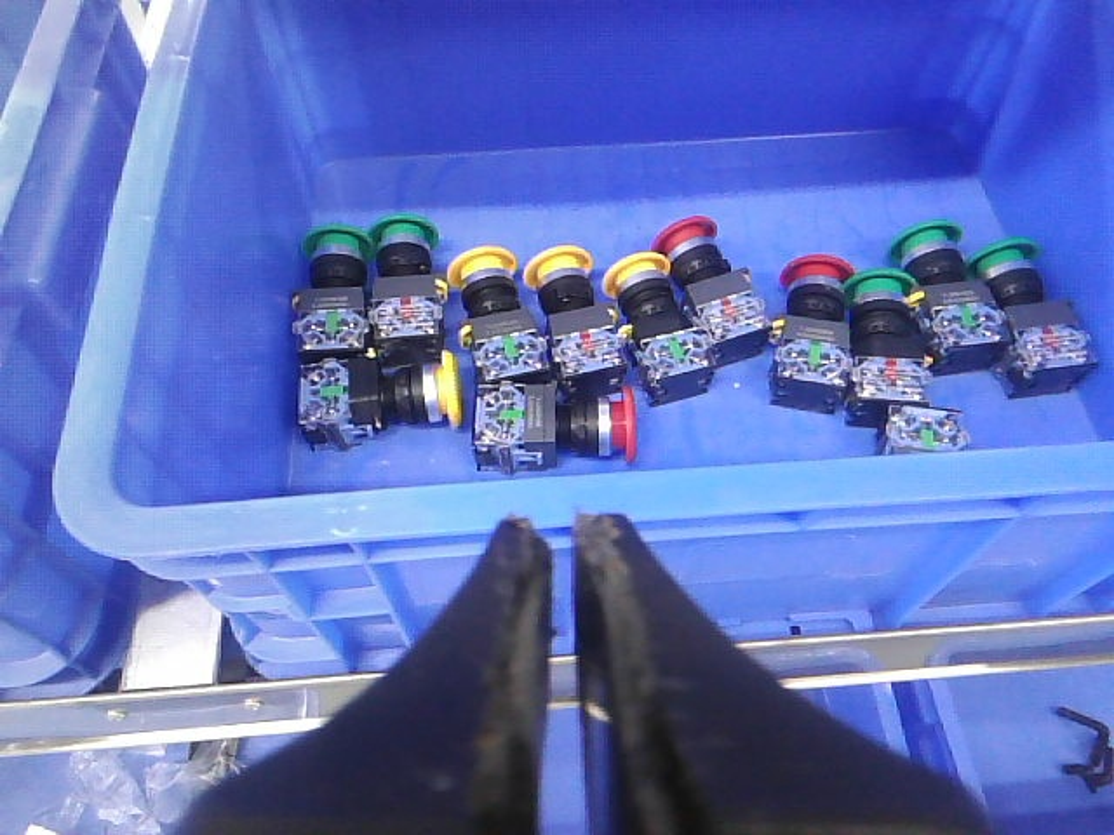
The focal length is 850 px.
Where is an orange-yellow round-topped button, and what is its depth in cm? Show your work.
Location: (644, 261)
Opposite edges: (603, 284), (664, 257)
Size in the image = √((664 - 603)² + (284 - 257)²) = 67 px
Real size ≈ 3.4 cm
Distance from the camera = focal length · real size / size in the image = 850 · 3.4 / 67 = 43.1 cm
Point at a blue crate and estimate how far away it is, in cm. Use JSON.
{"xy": [72, 70], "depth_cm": 34.5}
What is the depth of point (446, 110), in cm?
49.8
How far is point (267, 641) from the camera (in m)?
0.327
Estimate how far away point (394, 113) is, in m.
0.497
